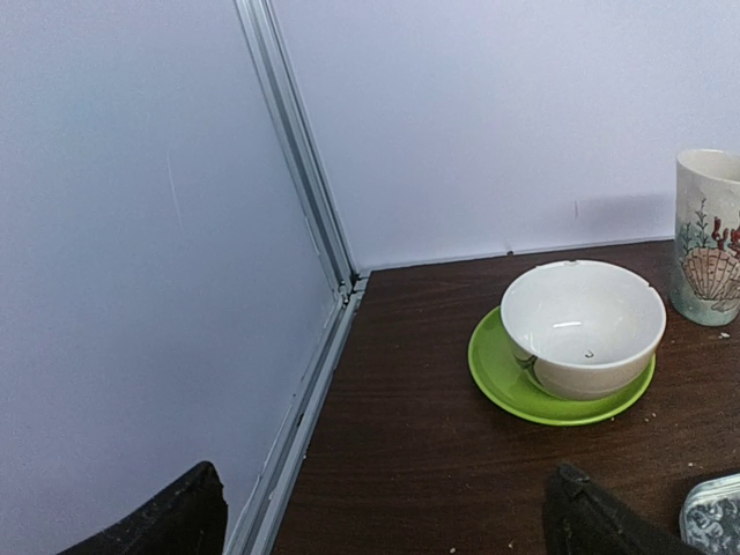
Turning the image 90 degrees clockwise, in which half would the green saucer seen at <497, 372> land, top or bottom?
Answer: Bottom
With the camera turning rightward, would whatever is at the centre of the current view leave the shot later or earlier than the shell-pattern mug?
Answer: Earlier
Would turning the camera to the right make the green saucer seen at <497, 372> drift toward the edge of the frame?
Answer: No
